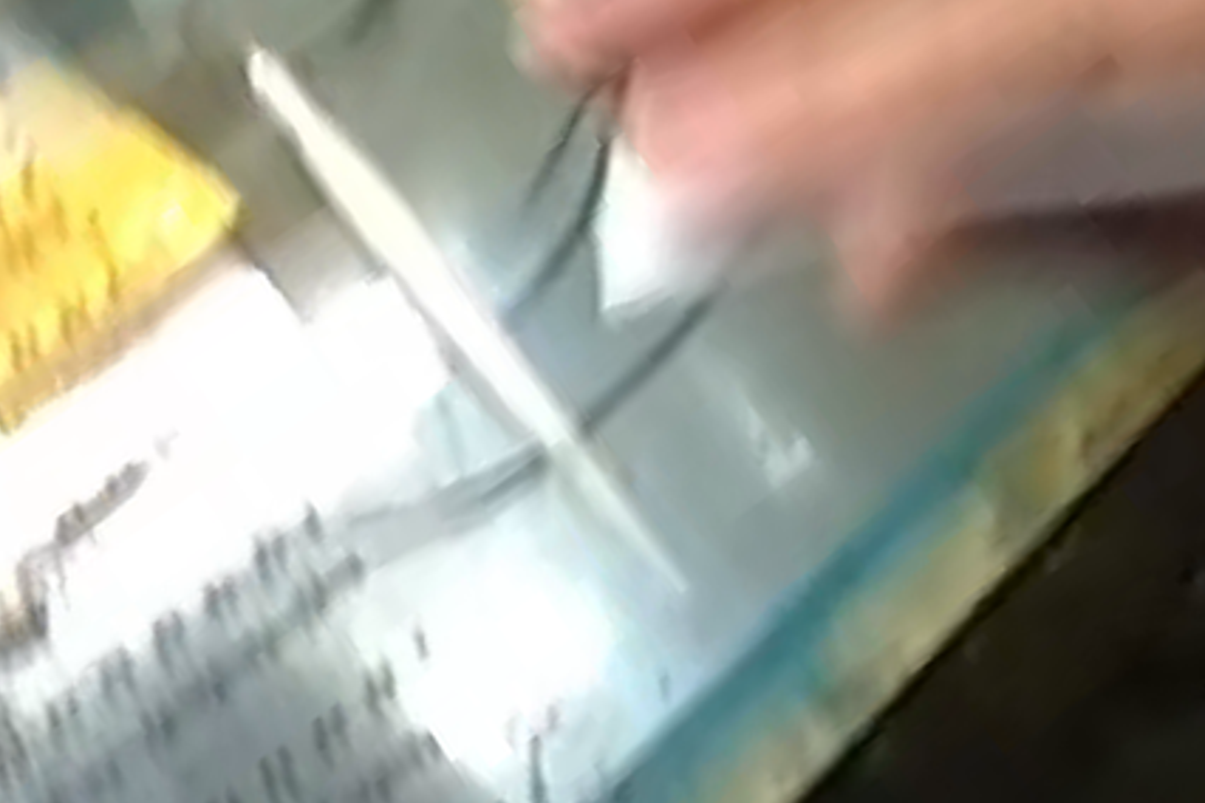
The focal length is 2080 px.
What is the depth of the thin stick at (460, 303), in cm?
36.6
